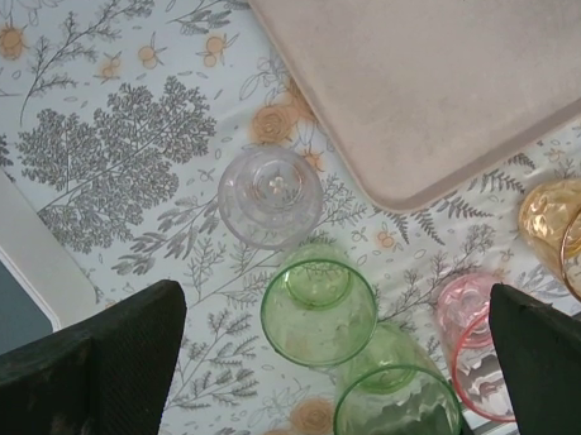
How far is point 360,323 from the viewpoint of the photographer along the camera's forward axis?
13.32 inches

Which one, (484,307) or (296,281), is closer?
(484,307)

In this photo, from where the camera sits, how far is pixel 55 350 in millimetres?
94

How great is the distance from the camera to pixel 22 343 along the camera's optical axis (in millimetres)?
346

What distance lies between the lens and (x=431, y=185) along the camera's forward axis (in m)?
0.363

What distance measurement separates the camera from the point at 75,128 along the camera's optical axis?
370mm

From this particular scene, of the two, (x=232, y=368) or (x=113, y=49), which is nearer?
(x=113, y=49)

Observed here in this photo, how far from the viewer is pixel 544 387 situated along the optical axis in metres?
0.103

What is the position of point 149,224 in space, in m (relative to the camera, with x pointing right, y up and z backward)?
(-0.105, -0.006, -0.383)

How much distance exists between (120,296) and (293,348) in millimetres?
152

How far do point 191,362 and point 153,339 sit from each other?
0.296 m

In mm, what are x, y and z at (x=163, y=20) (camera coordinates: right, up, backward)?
(-87, 136, -352)

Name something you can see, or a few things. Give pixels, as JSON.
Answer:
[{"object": "pink glass", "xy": [479, 343]}, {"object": "clear glass", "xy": [270, 194]}, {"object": "green glass", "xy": [398, 417]}]

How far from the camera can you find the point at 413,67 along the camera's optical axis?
34.7 centimetres

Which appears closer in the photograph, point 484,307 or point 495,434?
point 484,307

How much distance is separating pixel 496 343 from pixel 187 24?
0.994ft

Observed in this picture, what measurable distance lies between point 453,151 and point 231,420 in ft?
0.933

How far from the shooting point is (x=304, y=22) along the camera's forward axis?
344mm
